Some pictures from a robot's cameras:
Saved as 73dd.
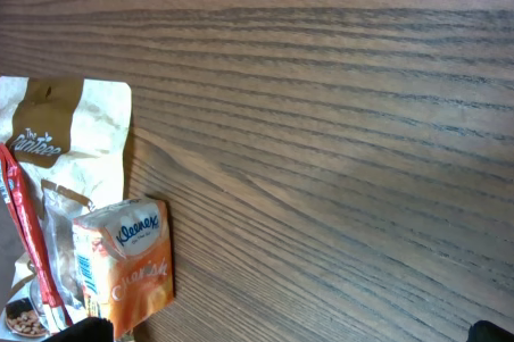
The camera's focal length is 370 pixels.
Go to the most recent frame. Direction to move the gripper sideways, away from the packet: right.
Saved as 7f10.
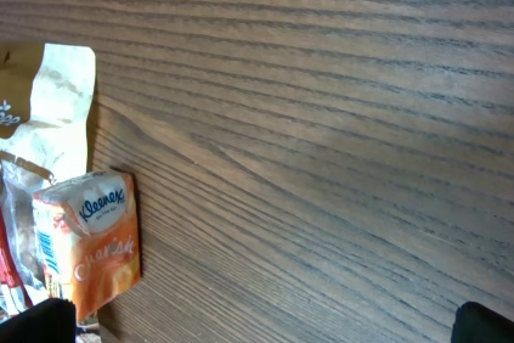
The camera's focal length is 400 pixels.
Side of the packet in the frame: left.
